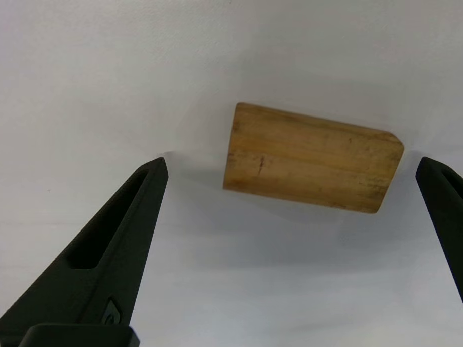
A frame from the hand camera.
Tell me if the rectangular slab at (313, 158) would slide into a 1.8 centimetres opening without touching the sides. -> no
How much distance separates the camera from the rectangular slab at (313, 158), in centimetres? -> 12.4 centimetres
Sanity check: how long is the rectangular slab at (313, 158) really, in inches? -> 2.6 inches
